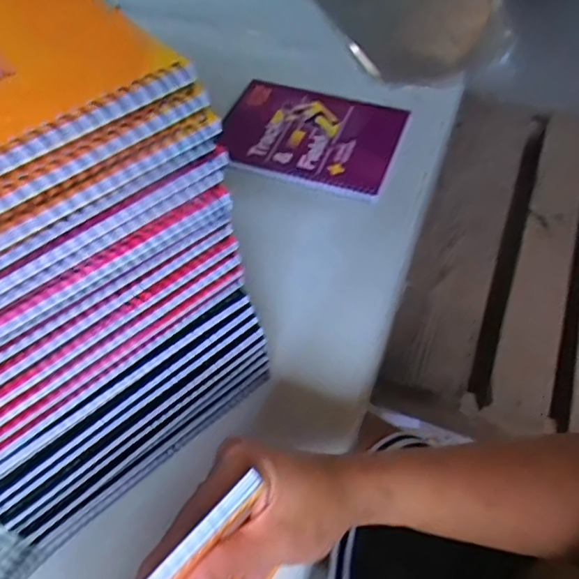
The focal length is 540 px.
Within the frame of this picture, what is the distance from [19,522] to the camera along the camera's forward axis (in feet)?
1.055

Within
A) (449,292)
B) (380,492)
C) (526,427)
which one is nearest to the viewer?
(380,492)

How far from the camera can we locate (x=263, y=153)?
575 mm

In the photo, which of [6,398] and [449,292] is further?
[449,292]

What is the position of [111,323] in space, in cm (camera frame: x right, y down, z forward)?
(-9.4, 1.8, 28.6)

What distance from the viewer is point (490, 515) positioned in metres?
0.308

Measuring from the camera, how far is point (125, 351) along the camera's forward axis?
305 mm

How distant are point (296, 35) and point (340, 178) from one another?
299 millimetres

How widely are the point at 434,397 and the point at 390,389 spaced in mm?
94

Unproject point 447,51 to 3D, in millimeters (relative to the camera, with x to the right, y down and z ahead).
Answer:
(242, -363, 826)

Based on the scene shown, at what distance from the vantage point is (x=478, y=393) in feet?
3.800

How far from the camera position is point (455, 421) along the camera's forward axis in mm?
1175

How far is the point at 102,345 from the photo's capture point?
288mm

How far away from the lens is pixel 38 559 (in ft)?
1.151

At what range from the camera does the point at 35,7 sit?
0.829 ft

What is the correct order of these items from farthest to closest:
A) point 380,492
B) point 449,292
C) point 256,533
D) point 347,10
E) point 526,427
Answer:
point 449,292 > point 526,427 > point 347,10 > point 380,492 > point 256,533

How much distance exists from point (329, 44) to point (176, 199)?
21.14 inches

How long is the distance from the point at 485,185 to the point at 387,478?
1.266m

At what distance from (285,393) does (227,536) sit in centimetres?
16.5

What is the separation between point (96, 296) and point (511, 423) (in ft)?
3.341

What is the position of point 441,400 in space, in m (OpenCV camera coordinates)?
(0.322, 0.235, 1.146)

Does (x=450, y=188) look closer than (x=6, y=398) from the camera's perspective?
No

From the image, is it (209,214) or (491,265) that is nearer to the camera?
(209,214)
